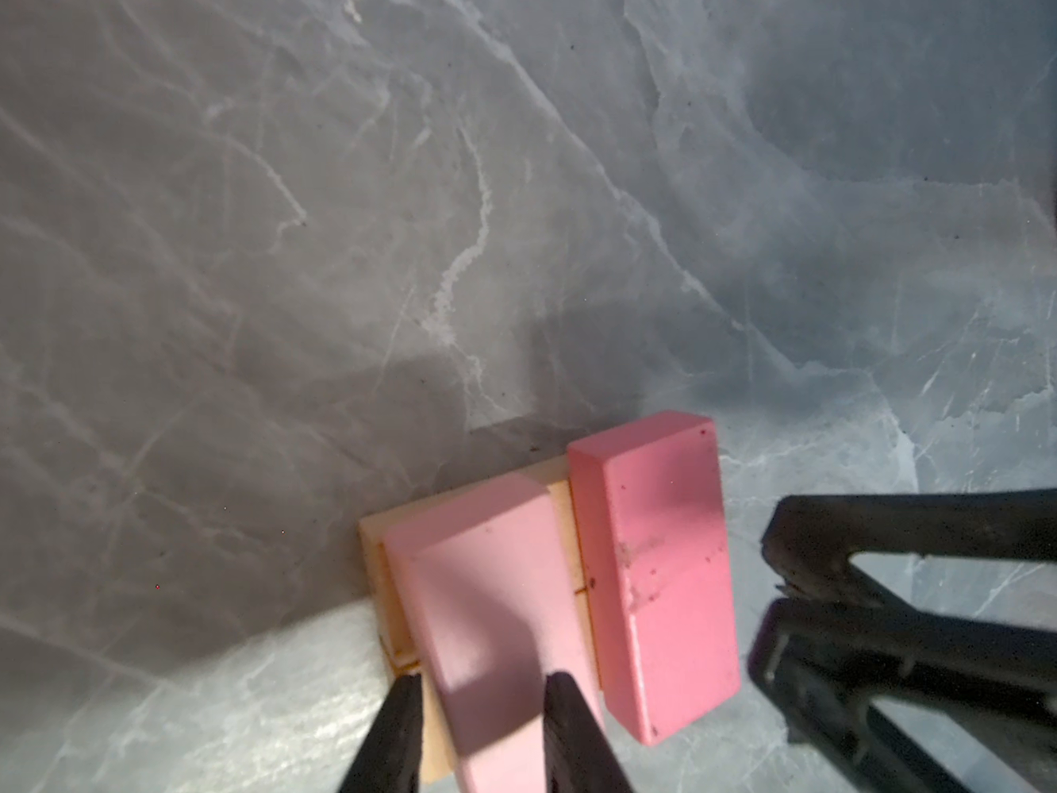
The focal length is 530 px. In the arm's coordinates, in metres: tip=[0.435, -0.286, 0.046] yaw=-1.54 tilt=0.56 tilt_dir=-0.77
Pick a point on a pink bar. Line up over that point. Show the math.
Pink bar: pixel (649, 510)
Spot straight below the gripper: (480, 708)
Gap right in the image ≈ 0.036 m
Gap up in the image ≈ 0.029 m
Image right, in the arm's axes = (cos(yaw), sin(yaw)) = (cos(-1.54), sin(-1.54)) = (0.031, -1.000)
Image up, in the arm's axes = (-sin(yaw), cos(yaw)) = (1.000, 0.031)
Move = gap right × image right + gap up × image up = 0.036 × (0.031, -1.000) + 0.029 × (1.000, 0.031) = (0.030, -0.035) m
Target = tip + move = (0.435, -0.286) + (0.030, -0.035) = (0.465, -0.321) m
Distance to move = √(0.030² + (-0.035)²) = 0.046 m
Already lined up (within 0.02 m)? 0.046 ≥ 0.02, so no
